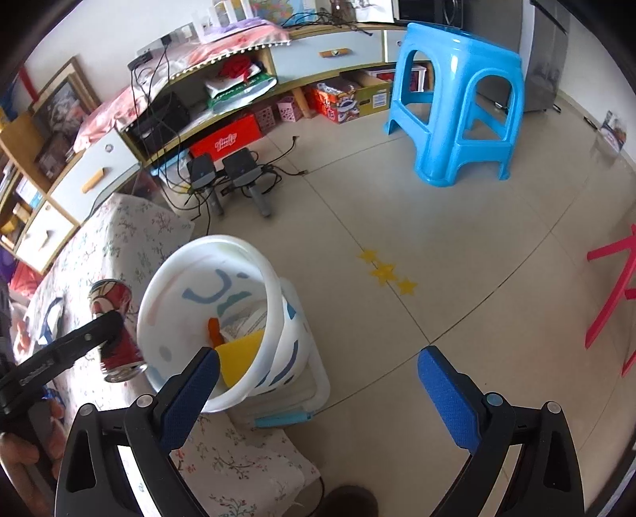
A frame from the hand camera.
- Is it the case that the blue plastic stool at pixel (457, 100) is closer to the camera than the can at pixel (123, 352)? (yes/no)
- No
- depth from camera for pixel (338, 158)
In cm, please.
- Approximately 73.4 centimetres
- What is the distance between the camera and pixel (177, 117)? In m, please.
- Approximately 0.585 metres
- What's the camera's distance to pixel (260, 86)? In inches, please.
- Approximately 24.0 inches
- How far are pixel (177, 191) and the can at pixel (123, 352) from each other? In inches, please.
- Approximately 33.6 inches
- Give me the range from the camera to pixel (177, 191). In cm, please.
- Approximately 78.3 centimetres
